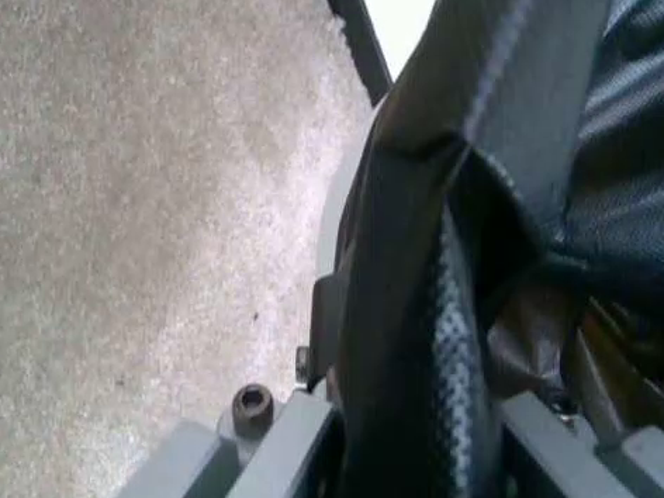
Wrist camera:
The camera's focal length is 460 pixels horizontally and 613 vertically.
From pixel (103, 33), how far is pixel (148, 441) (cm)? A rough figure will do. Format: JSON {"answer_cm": 30}
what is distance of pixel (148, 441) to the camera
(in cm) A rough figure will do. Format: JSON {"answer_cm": 47}
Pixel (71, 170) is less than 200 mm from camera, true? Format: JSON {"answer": false}
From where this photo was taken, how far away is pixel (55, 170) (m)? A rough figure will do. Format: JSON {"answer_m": 0.36}
